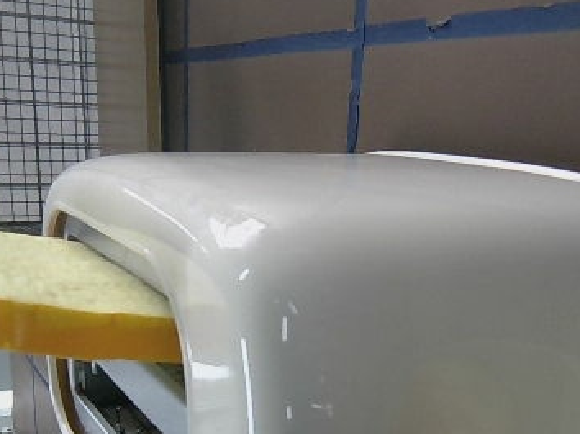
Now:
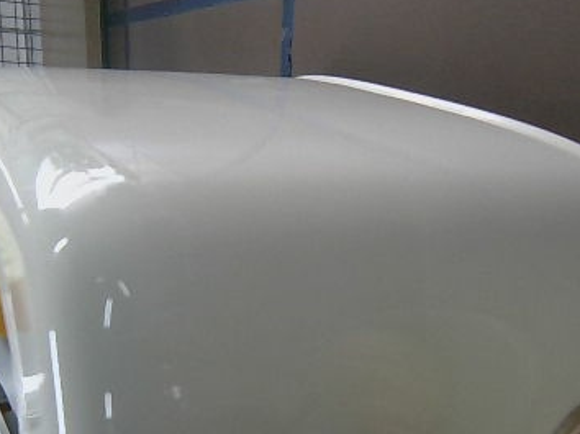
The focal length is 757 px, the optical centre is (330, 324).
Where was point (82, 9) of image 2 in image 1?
[143, 47]
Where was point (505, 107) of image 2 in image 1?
[572, 168]
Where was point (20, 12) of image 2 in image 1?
[76, 45]
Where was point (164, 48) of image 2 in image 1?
[227, 88]
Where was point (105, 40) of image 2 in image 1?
[164, 76]
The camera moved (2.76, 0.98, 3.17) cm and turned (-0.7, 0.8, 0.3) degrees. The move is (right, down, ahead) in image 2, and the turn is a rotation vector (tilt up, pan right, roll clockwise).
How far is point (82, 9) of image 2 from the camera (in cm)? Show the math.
In image 1: (143, 47)
Lens distortion: small
Without the rotation = (143, 47) rotated by (0.7, -0.8, -0.3) degrees = (129, 36)
Parallax in x = 129 - 82 = 47 px
Pixels from centre = 129 - 330 = -201 px
Depth = (focal length * move right - pixels from centre * move ahead) / parallax = (757 * 2.76 - (-201) * 3.17) / 47 = (2089.32 - (-637.17)) / 47 = 2726.49 / 47 = 58.0 cm
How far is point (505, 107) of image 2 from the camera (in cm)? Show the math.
In image 1: (572, 168)
Lens distortion: small
Without the rotation = (572, 168) rotated by (0.7, -0.8, -0.3) degrees = (560, 158)
Parallax in x = 560 - 505 = 55 px
Pixels from centre = 560 - 330 = 230 px
Depth = (focal length * move right - pixels from centre * move ahead) / parallax = (757 * 2.76 - 230 * 3.17) / 55 = (2089.32 - 729.1) / 55 = 1360.22 / 55 = 24.7 cm
